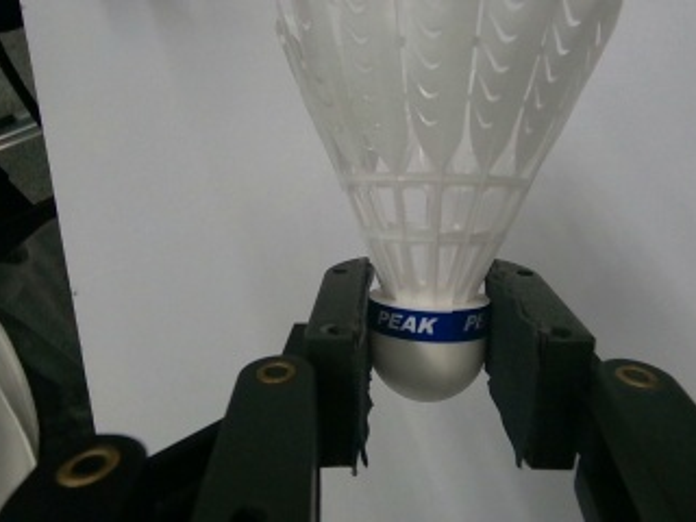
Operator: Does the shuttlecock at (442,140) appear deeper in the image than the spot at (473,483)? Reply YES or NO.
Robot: NO.
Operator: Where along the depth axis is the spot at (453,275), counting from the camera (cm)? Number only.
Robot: 8
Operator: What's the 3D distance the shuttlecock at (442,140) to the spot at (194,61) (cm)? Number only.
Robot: 23
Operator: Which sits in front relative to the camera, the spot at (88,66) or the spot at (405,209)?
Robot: spot at (405,209)
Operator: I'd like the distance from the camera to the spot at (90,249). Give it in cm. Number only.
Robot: 23
